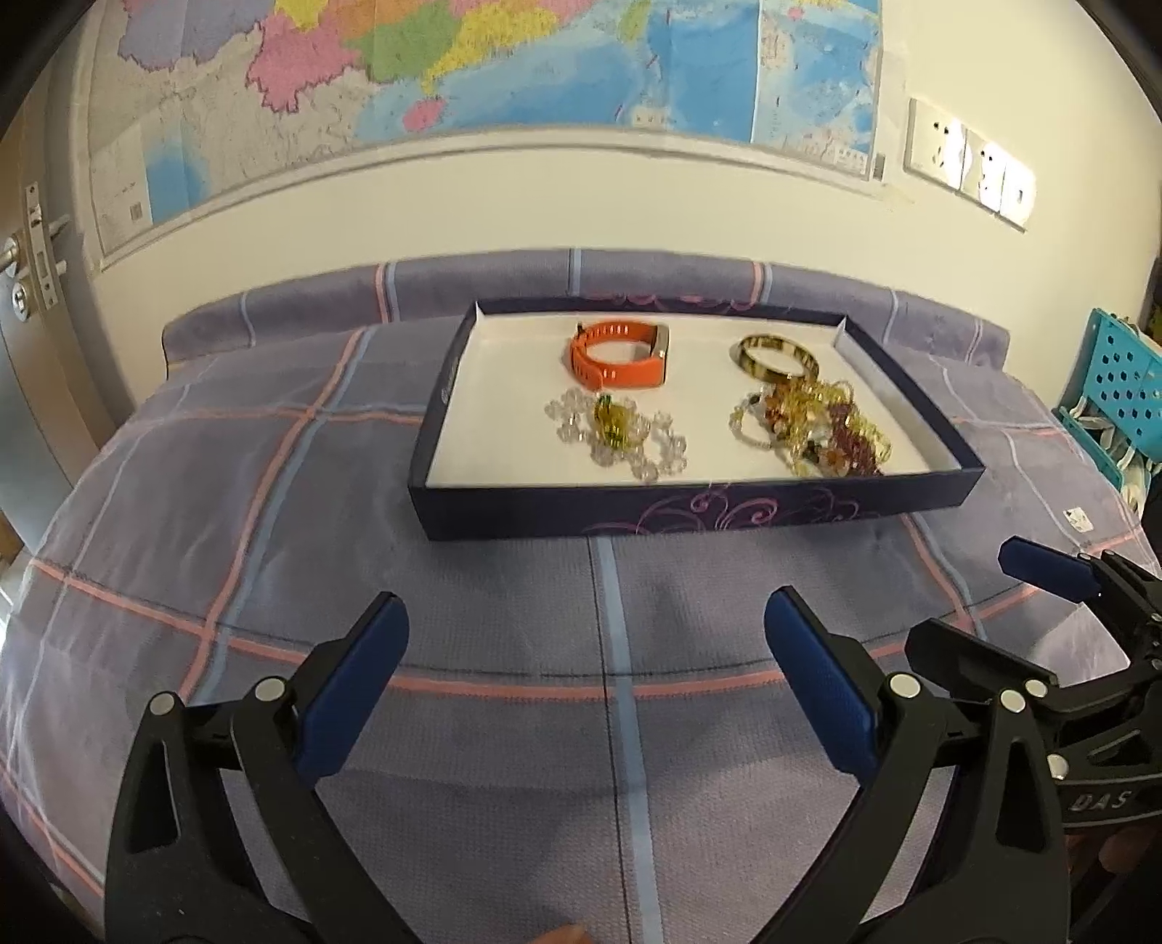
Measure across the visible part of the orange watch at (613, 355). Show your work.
True size ~ 5.8 cm
Endpoints: (569, 355), (667, 355)
Size in the image = 667 - 569 = 98 px
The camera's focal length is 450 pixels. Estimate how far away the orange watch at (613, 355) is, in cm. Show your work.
Depth = focal length * true size / size in the image = 450 * 5.8 / 98 = 26.6 cm
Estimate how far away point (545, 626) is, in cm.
15.5
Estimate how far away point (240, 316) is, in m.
0.336
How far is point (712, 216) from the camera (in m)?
0.341
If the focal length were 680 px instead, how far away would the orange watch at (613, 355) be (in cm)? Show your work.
Depth = focal length * true size / size in the image = 680 * 5.8 / 98 = 40.2 cm
